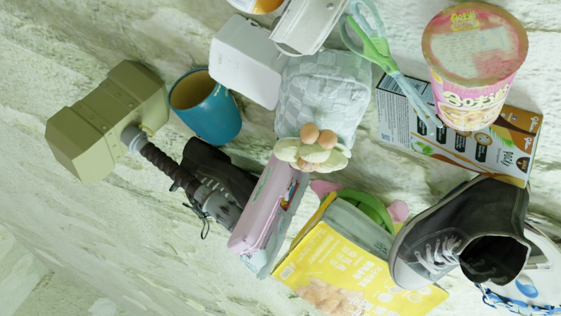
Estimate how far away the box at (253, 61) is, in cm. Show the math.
Edges: (210, 41), (281, 80)
True size ≈ 10.5 cm
Size in the image = √((281 − 210)² + (80 − 41)²) = 81 px
Focal length ≈ 650 px
Depth = focal length × true size ÷ size in the image = 650 × 10.5 ÷ 81 = 84.3 cm
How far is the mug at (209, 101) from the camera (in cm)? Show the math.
Edges: (179, 78), (236, 136)
True size ≈ 12.5 cm
Size in the image = √((236 − 179)² + (136 − 78)²) = 81 px
Depth = focal length × true size ÷ size in the image = 650 × 12.5 ÷ 81 = 100.3 cm
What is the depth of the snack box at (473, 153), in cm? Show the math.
Edges: (375, 104), (535, 151)
True size ≈ 19.6 cm
Size in the image = √((535 − 375)² + (151 − 104)²) = 167 px
Depth = focal length × true size ÷ size in the image = 650 × 19.6 ÷ 167 = 76.3 cm
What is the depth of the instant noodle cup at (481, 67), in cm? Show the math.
Edges: (469, 2), (469, 133)
True size ≈ 13.0 cm
Size in the image = 133 − 2 = 131 px
Depth = focal length × true size ÷ size in the image = 650 × 13.0 ÷ 131 = 64.5 cm
